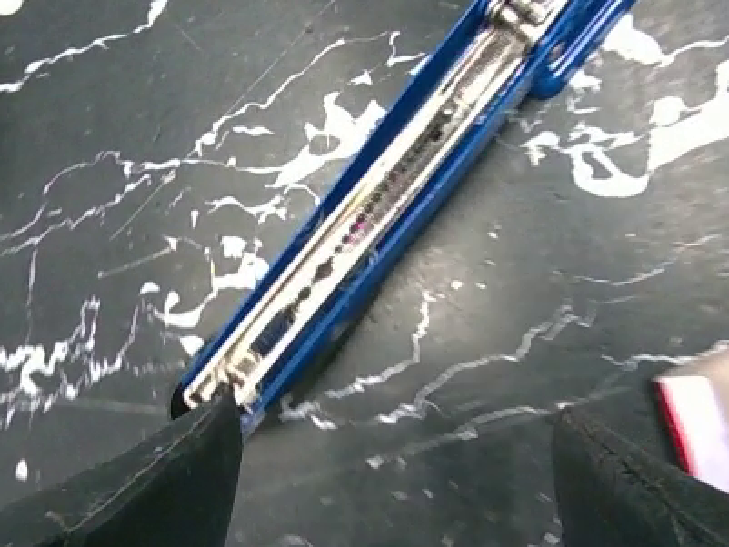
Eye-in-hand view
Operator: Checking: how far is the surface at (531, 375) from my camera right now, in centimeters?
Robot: 20.6 cm
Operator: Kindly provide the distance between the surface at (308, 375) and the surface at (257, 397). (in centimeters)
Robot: 2.5 cm
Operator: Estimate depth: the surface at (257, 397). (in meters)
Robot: 0.198 m
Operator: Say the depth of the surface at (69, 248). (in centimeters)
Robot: 23.5 cm
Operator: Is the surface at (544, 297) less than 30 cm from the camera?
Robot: yep
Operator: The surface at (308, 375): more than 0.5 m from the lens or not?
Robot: nope
